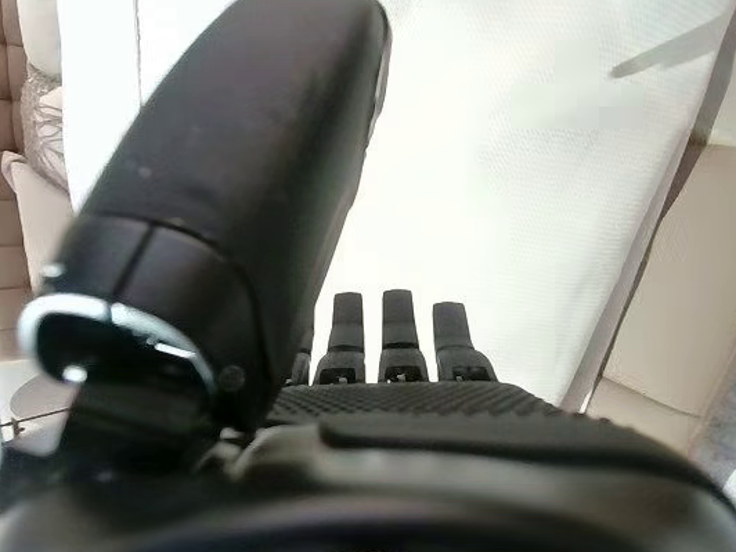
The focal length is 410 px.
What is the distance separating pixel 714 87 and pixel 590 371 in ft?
0.908

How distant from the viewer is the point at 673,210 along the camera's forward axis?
16.71 inches

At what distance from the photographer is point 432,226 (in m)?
0.366

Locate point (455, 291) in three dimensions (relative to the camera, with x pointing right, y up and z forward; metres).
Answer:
(0.078, -0.013, 0.379)

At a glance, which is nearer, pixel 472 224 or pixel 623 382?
pixel 472 224

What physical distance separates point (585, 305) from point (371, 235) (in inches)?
7.99

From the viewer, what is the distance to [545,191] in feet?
1.117

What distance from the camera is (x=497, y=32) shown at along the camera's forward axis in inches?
12.09

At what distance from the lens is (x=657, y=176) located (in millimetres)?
359

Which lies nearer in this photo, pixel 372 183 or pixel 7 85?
pixel 372 183

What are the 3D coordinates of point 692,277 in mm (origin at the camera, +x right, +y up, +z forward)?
(319, -1, 435)

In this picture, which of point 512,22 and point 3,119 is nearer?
point 512,22

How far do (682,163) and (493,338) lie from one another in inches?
9.48

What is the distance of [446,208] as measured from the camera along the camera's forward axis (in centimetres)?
35.8

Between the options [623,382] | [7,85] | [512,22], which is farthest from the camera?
[7,85]

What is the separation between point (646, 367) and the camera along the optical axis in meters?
0.476

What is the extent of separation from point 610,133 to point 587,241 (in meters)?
0.085

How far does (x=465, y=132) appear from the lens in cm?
33.5

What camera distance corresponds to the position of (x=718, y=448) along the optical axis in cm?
67.3

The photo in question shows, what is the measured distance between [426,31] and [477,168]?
0.110 metres

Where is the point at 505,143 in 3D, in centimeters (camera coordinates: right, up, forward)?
(10.4, 10.2, 33.0)

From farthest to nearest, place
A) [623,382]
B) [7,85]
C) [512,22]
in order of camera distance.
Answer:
[7,85], [623,382], [512,22]

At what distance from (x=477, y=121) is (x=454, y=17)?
0.075m
